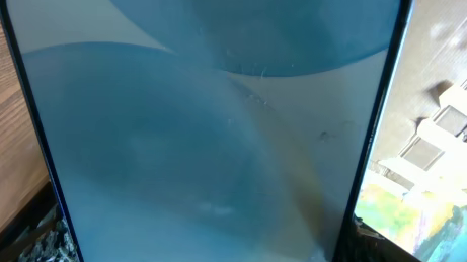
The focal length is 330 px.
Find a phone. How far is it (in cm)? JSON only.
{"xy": [205, 56], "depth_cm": 6.4}
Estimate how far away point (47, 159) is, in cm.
7.6
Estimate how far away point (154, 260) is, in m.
0.091
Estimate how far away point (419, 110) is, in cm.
92.0
